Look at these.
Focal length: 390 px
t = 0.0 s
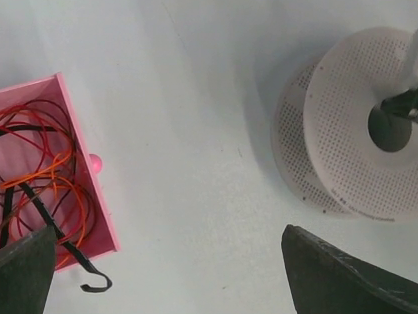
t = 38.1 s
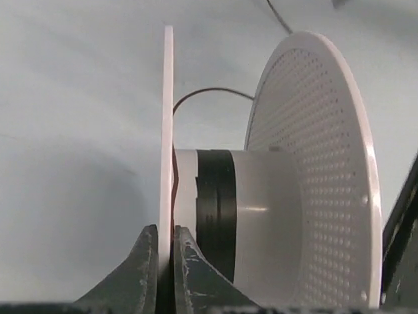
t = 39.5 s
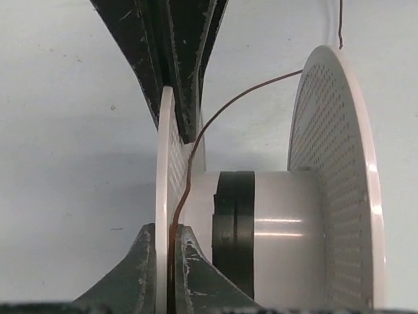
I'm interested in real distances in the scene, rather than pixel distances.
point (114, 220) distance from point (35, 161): 0.093 m
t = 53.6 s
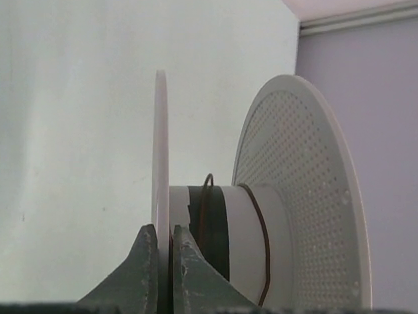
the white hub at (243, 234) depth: 0.184 m
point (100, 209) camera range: 0.449 m
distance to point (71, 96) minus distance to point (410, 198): -0.418 m
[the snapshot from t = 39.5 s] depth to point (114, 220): 0.319 m
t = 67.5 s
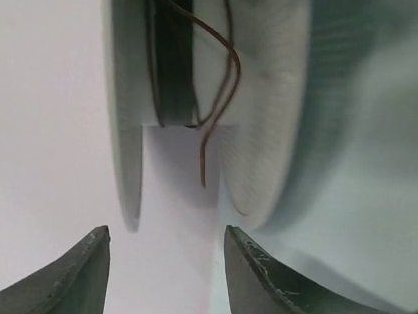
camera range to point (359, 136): 0.144 m
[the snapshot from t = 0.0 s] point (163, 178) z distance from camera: 0.399 m
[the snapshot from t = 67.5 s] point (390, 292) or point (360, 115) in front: point (390, 292)
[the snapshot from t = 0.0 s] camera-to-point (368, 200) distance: 0.400 m
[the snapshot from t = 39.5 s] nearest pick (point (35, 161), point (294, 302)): point (294, 302)
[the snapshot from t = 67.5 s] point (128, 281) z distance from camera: 0.316 m
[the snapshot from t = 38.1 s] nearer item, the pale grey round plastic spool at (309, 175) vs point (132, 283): point (132, 283)
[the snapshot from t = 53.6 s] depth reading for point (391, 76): 0.890 m
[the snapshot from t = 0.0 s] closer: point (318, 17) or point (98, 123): point (98, 123)
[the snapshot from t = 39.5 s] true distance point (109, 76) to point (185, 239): 0.256 m
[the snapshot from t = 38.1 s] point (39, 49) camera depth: 0.371 m
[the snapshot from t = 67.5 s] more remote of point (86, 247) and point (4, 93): point (4, 93)
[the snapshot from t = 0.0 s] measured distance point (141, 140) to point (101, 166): 0.062 m
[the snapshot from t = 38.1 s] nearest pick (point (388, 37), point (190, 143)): point (190, 143)
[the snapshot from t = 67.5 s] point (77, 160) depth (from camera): 0.307 m
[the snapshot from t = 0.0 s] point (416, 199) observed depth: 0.421 m
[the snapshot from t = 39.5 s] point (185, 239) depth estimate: 0.123 m
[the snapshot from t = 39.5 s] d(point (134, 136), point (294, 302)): 0.211 m
